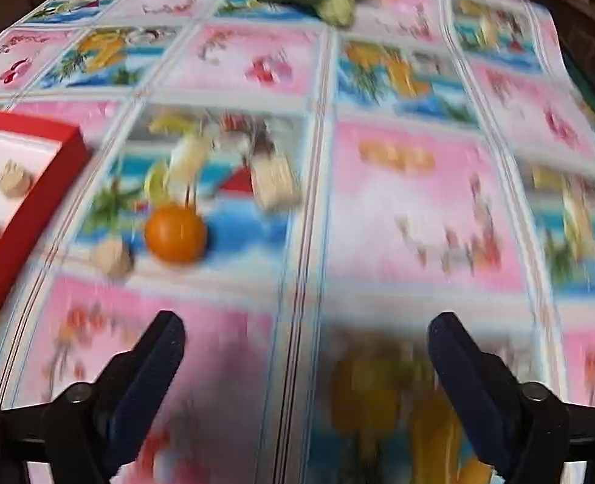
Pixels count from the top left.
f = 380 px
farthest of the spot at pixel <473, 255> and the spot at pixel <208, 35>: The spot at pixel <208, 35>.
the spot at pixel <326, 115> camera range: 260 millimeters.
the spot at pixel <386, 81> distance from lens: 294 millimeters.
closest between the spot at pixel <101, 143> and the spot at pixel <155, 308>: The spot at pixel <155, 308>.
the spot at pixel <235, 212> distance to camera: 208 millimeters.
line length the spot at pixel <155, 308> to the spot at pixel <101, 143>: 136 millimeters.
